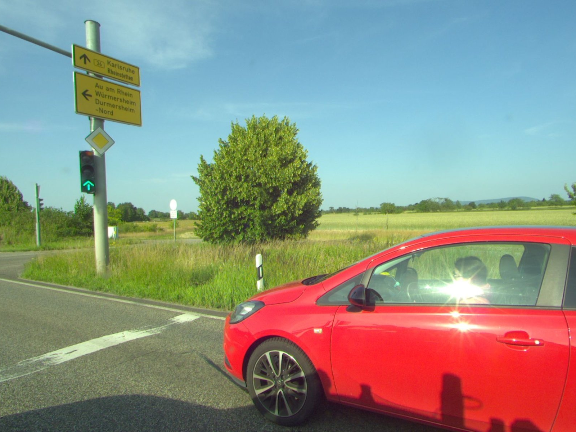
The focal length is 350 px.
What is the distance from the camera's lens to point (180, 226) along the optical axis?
76888 millimetres

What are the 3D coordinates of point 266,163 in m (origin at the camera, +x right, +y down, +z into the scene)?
(-1.04, -2.44, 17.16)

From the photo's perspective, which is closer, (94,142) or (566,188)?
(94,142)

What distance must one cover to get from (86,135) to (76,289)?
4168 mm

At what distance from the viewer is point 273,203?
1771cm

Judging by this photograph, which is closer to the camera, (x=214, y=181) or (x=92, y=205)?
(x=214, y=181)

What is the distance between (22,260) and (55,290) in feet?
28.7

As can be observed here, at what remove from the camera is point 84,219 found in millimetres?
30249

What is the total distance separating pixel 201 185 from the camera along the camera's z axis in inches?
726

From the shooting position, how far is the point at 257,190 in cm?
1706

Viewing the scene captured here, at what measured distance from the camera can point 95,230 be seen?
1227 inches

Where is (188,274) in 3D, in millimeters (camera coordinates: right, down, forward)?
(-2407, 1352, 8494)

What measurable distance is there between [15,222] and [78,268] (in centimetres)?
2266

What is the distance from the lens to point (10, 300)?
7.16 m

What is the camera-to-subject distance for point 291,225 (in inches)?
703

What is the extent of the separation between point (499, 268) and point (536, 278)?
69 cm

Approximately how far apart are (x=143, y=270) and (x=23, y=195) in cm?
3984

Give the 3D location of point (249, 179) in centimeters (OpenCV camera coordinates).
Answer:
(-194, -176, 1767)

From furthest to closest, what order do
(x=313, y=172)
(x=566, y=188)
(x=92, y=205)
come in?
(x=92, y=205) > (x=566, y=188) > (x=313, y=172)

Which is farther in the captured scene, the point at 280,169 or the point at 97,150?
the point at 280,169

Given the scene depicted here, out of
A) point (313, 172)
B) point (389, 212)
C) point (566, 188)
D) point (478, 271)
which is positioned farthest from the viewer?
point (389, 212)

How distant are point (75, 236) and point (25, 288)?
22359mm

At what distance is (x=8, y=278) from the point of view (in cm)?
1015
